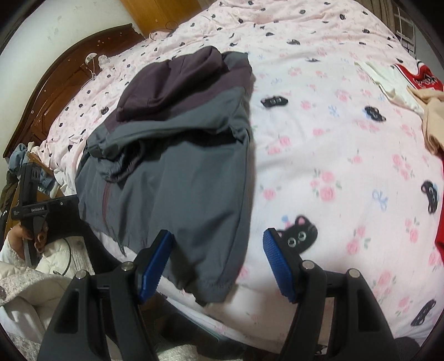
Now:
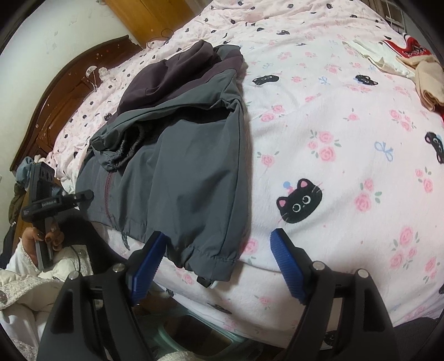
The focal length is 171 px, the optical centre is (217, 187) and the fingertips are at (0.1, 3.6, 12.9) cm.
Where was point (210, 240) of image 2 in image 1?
[210, 270]
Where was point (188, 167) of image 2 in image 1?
[192, 199]
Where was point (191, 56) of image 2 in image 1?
[198, 66]
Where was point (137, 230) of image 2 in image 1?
[136, 246]
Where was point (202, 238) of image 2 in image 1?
[202, 268]
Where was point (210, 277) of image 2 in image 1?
[208, 300]
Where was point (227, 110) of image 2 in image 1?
[233, 138]
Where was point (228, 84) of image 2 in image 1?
[237, 108]
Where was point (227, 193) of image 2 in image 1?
[229, 232]
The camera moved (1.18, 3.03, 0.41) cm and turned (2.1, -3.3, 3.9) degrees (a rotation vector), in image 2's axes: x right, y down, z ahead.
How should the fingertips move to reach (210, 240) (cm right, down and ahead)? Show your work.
Match in image 1: (210, 270)
Lens distortion: too large to triangulate
Depth ≈ 11.4 cm
Right of the camera = (x − centre x) × depth ÷ focal length = (210 − 217) × 11.4 ÷ 171 = -0.5 cm
Down from the camera = (y − centre y) × depth ÷ focal length = (240 − 187) × 11.4 ÷ 171 = 3.5 cm
Offset = (right, down, depth) − fingertips = (-0.5, 3.5, 11.4) − (0.1, 3.6, 12.9) = (-0.6, -0.1, -1.5) cm
Between the fingers? yes
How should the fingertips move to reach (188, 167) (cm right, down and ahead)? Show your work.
Match in image 1: (192, 199)
Lens distortion: small
With the camera's turn undone = (192, 199) rotated by (-2.1, 3.3, -3.9) degrees = (203, 207)
Shift in y = 207 − 167 = 40 px
Pixels from centre = 207 − 187 = 20 px
Depth = (focal length × move down − pixels from centre × move ahead) ÷ shift = (171 × 3.03 − 20 × 0.41) ÷ 40 = (518.13 − 8.2) ÷ 40 = 509.93 ÷ 40 = 12.7 cm
Right of the camera = (x − centre x) × depth ÷ focal length = (188 − 217) × 12.7 ÷ 171 = -2.2 cm
Down from the camera = (y − centre y) × depth ÷ focal length = (167 − 187) × 12.7 ÷ 171 = -1.5 cm
Offset = (right, down, depth) − fingertips = (-2.2, -1.5, 12.7) − (0.1, 3.6, 12.9) = (-2.3, -5.1, -0.2) cm
Between the fingers? no
